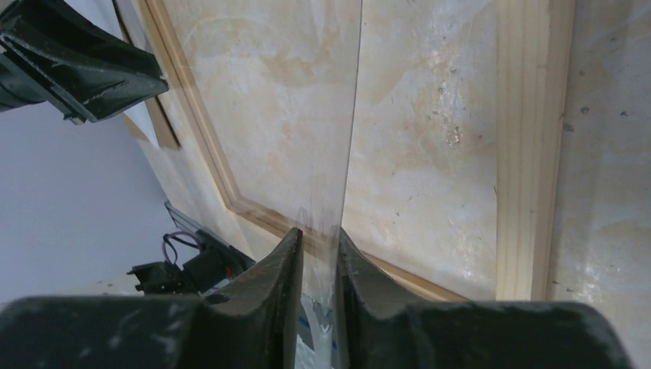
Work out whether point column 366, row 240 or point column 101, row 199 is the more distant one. My answer is point column 101, row 199.
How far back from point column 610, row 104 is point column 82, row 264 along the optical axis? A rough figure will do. 62 centimetres.
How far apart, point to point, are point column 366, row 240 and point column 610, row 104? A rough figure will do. Around 17 centimetres.
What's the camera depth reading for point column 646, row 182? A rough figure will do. About 11 centimetres.
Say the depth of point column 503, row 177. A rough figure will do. Roughly 12 centimetres from the viewpoint.
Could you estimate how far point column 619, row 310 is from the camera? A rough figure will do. Close to 13 centimetres.
